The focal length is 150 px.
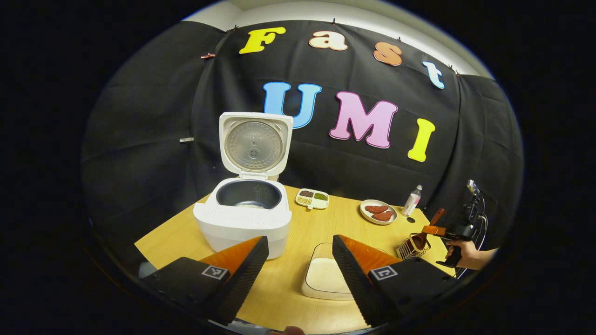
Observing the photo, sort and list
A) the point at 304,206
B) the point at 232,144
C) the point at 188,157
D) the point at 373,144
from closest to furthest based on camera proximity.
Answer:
the point at 232,144 < the point at 304,206 < the point at 373,144 < the point at 188,157

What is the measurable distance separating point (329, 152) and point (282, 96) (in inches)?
17.52

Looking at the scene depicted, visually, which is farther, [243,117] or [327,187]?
[327,187]

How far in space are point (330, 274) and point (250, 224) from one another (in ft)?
0.88

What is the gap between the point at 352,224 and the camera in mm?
557

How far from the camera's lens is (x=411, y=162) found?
2.388 ft

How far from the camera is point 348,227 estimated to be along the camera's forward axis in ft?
1.75

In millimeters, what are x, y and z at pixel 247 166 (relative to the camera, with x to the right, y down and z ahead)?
(-186, -13, 517)

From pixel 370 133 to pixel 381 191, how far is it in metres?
0.41

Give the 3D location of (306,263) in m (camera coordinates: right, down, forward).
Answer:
(0.021, 0.303, 0.349)

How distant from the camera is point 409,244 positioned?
13.09 inches

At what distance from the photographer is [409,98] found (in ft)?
1.96

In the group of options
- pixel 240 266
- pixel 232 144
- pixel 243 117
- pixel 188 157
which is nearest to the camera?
pixel 240 266

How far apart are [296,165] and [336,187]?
0.28 metres

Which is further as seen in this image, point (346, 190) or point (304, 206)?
point (346, 190)

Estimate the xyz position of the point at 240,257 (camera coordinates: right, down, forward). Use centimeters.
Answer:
(-4.7, 8.0, 9.3)

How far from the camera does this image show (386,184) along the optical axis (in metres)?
0.80

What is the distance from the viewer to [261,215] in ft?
0.98

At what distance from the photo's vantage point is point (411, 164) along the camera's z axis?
2.397 ft

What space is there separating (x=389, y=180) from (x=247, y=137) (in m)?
0.81

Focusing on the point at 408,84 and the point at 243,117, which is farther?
the point at 408,84

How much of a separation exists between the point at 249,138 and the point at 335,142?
0.48 meters

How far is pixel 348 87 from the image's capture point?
26.04 inches
